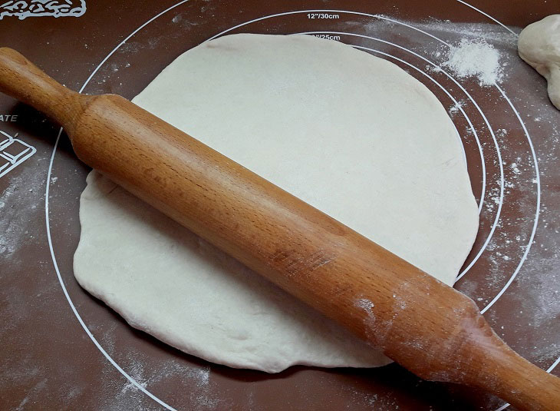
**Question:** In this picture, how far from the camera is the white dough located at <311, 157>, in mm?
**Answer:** Approx. 547 mm

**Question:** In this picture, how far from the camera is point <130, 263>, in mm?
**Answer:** Approx. 524 mm

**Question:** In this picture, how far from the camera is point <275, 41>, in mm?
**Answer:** Approx. 608 mm

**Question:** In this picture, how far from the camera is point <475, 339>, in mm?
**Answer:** Approx. 446 mm

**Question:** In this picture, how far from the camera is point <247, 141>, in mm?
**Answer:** Approx. 555 mm

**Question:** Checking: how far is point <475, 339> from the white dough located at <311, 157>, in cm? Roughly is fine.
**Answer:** Approx. 17 cm

